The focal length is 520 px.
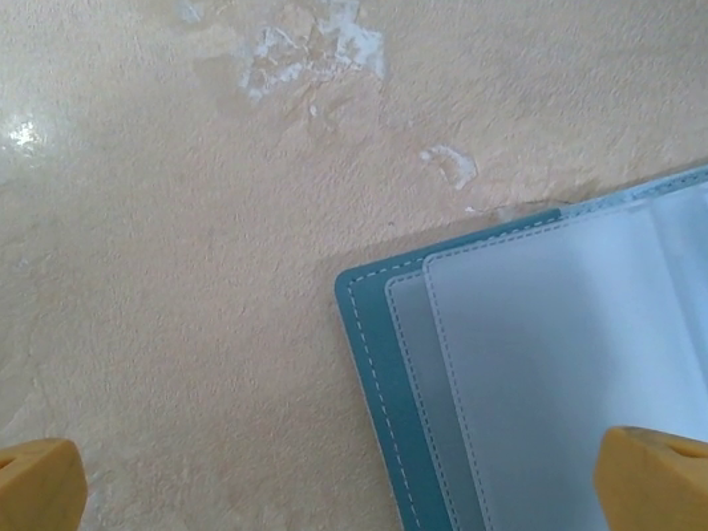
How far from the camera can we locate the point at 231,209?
142mm

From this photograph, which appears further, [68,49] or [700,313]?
[68,49]

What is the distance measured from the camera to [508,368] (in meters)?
0.127

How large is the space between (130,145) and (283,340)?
7.3cm

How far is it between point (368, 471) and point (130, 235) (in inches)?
3.60

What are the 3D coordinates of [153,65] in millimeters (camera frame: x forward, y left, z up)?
(150, 59, 59)

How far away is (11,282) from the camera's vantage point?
0.478ft

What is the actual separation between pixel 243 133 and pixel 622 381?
0.383 feet

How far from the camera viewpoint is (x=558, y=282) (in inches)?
5.07

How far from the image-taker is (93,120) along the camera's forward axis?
149mm

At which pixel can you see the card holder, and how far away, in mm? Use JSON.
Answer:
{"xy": [534, 376], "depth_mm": 127}

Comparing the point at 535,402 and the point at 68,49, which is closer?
the point at 535,402

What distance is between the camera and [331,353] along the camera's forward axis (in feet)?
0.443

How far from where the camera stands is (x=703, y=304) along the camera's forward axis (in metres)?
0.127

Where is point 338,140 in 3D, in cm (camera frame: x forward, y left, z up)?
(14.2, 0.4, 3.4)

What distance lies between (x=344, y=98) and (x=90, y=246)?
0.274 feet

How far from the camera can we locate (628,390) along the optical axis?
126mm
